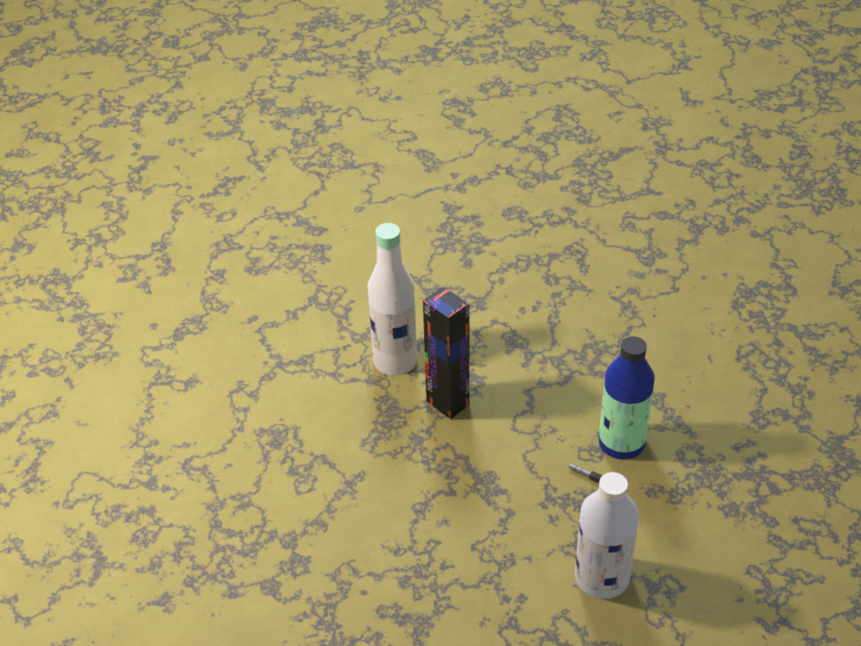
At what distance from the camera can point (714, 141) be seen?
2112mm

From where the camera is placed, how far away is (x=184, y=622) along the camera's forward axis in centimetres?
148.9

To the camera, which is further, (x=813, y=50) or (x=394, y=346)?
(x=813, y=50)

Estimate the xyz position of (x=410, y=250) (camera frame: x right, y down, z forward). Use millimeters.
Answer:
(-30, -107, 1937)

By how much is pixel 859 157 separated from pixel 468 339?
828 millimetres

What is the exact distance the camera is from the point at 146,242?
196.4 centimetres

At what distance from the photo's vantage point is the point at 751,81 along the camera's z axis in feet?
7.313

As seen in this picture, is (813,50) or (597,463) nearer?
(597,463)

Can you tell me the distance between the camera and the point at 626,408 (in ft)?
5.176

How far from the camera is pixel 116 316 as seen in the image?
1.851 metres

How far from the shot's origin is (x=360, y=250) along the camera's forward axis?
1939 mm

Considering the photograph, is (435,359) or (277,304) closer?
(435,359)

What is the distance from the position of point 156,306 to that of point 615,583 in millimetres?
782

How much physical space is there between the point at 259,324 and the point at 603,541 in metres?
0.639

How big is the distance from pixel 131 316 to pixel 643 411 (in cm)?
74.2

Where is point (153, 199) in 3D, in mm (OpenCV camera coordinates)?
(-434, -193, 2036)

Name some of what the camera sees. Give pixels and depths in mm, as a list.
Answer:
- bottle (626, 401): 1569 mm

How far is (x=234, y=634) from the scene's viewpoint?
1477mm
